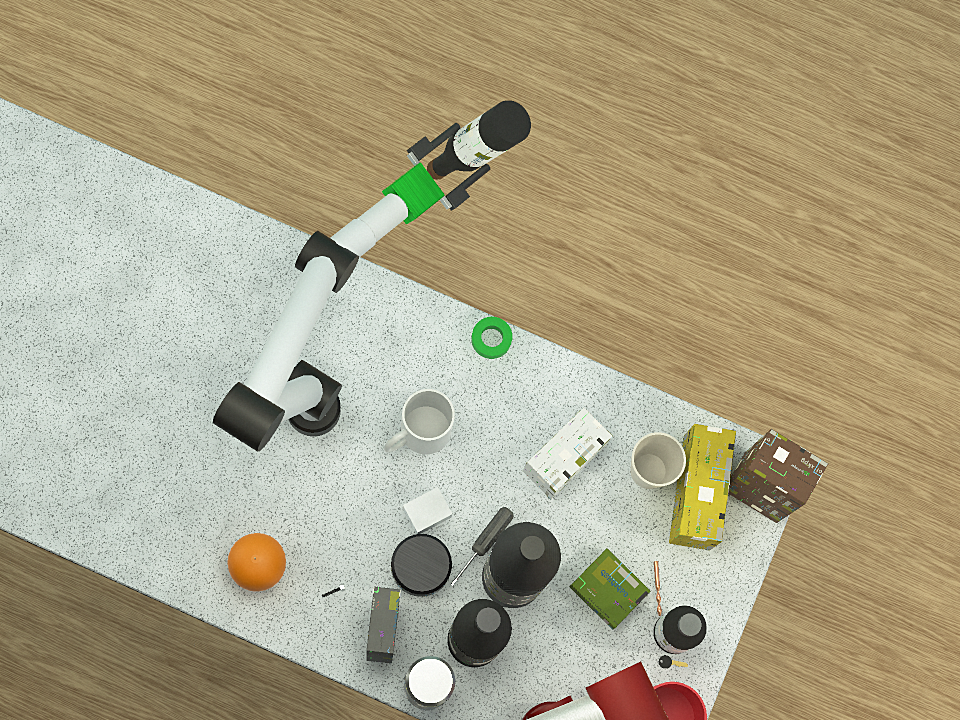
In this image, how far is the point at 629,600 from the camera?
2504 mm

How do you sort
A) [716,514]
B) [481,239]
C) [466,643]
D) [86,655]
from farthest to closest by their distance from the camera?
[481,239] → [86,655] → [716,514] → [466,643]

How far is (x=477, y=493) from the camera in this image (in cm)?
255.4

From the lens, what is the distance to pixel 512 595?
7.786 feet

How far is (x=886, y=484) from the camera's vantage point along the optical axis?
10.900 ft

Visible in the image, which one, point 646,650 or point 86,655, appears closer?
point 646,650

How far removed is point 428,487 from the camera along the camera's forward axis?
2.55m

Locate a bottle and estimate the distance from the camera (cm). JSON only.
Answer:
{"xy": [479, 633], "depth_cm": 225.5}

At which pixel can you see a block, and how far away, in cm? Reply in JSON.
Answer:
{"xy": [427, 511], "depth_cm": 251.1}

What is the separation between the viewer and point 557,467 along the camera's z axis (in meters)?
2.50

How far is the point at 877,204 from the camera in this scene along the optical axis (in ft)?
11.33

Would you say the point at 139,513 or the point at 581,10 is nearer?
the point at 139,513

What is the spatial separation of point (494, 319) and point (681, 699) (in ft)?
1.97

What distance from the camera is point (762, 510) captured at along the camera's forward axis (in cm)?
255.1

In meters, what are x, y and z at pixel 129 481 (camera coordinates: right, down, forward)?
(-0.496, 0.172, 2.528)

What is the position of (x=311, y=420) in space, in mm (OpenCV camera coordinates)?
(-238, 85, 2524)

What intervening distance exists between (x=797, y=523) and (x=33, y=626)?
4.568 feet

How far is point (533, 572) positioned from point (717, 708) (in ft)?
3.50

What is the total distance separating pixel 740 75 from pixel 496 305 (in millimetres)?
675
